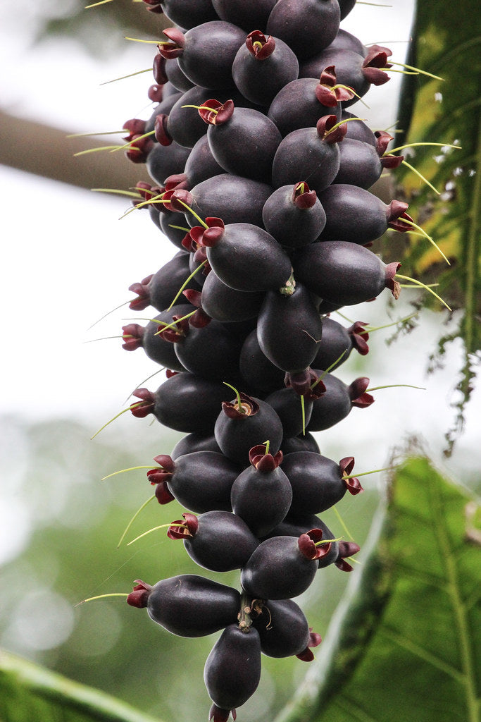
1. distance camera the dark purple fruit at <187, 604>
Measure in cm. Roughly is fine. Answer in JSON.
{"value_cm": 24}
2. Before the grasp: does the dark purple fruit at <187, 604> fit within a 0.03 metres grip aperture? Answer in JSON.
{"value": true}
